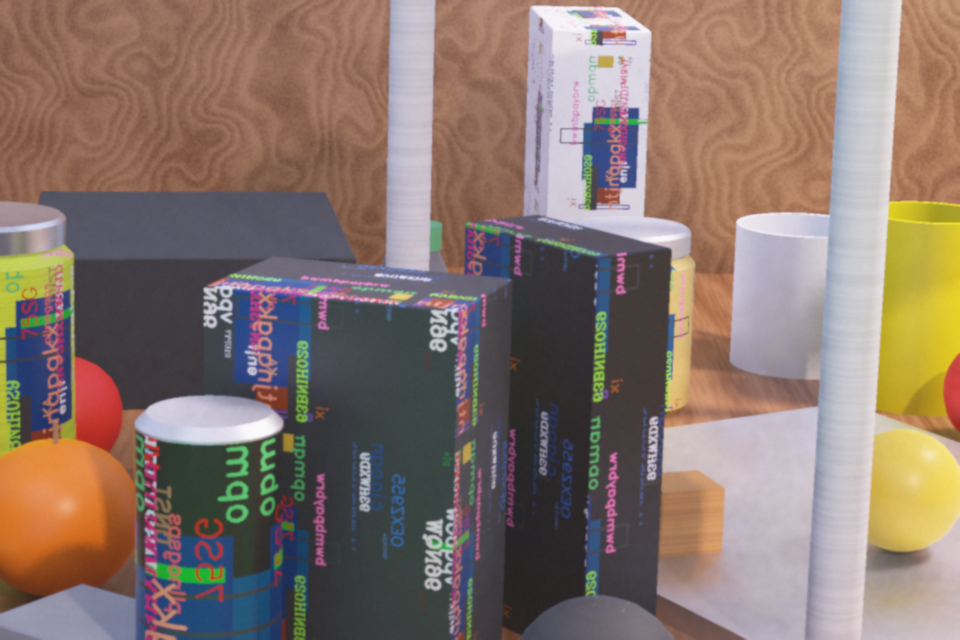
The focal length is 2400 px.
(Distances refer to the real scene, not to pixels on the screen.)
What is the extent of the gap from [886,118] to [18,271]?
43.2cm

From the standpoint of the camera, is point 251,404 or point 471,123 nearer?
point 251,404

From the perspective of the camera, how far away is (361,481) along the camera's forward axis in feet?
2.920

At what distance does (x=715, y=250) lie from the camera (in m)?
1.804

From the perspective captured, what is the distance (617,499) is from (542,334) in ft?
0.245

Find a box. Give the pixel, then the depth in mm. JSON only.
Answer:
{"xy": [580, 410], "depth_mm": 979}

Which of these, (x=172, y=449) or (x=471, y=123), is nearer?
(x=172, y=449)

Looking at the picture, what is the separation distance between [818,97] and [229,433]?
40.15 inches

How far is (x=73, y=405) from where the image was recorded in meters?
1.168

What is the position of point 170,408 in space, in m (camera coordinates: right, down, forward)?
(-0.111, 0.032, 0.863)

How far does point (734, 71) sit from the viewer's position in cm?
177.5

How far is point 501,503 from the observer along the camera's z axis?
937mm

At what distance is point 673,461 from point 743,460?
0.038m

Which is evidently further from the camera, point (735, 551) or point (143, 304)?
point (143, 304)

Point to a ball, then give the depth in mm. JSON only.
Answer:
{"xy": [911, 491], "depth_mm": 1089}

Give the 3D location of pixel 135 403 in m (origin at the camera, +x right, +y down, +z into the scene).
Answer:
(-0.198, 0.048, 1.377)

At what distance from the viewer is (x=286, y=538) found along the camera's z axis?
2.969ft

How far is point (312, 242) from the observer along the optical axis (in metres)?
1.418

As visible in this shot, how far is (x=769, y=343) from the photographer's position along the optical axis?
1.493 meters
